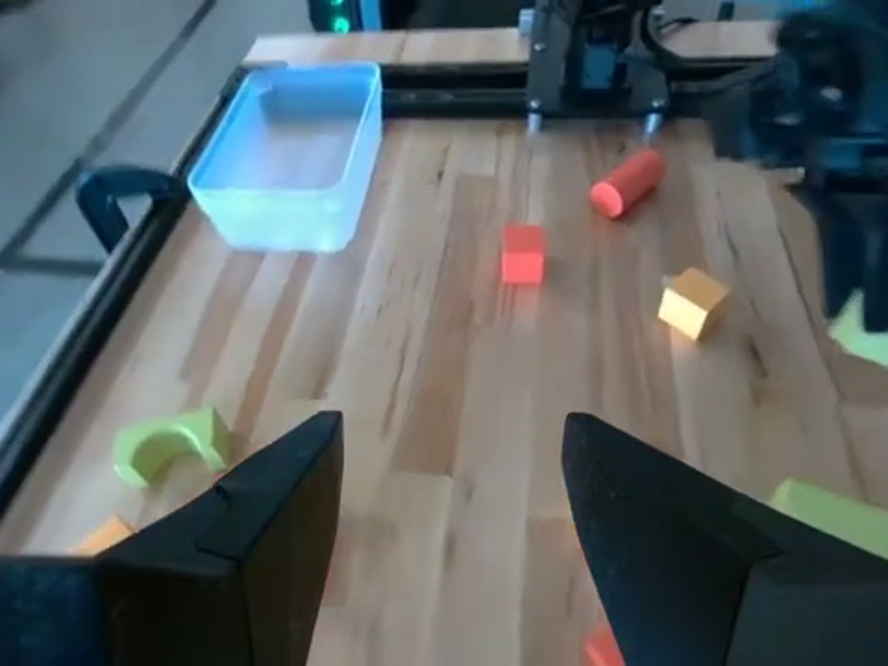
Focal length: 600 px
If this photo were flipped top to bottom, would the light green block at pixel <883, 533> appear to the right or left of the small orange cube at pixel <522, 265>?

right

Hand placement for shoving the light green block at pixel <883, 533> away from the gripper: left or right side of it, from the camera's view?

left

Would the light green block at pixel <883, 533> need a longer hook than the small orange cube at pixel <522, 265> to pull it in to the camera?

no

